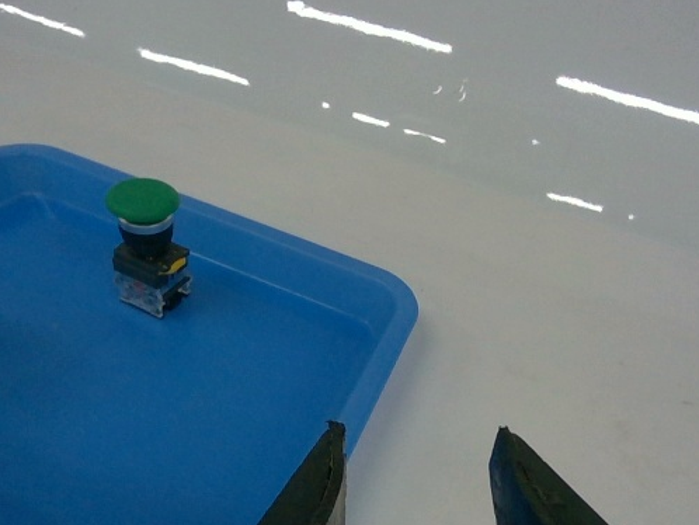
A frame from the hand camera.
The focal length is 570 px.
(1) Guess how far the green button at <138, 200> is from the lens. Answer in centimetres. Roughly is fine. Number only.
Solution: 30
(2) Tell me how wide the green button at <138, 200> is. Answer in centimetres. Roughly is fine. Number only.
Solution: 4
